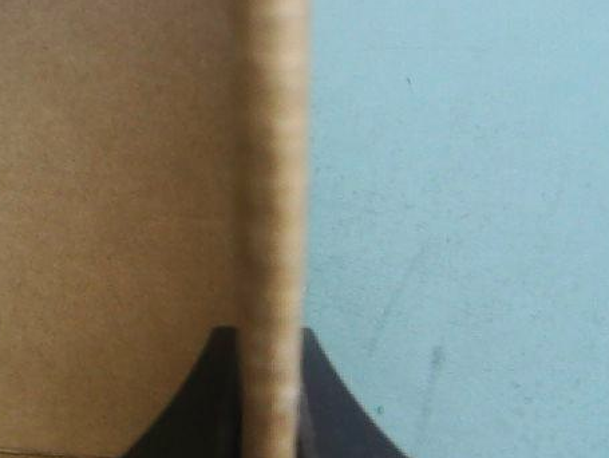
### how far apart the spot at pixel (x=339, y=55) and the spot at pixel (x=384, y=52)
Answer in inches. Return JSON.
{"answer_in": 1.0}

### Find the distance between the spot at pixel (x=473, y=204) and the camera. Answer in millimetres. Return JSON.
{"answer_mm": 355}

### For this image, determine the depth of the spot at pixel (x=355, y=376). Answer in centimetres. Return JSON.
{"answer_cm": 33.3}

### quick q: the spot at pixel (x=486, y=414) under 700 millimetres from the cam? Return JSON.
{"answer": true}

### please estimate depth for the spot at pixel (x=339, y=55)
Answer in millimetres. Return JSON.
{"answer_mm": 366}

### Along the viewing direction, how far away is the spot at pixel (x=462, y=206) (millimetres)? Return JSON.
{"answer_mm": 354}

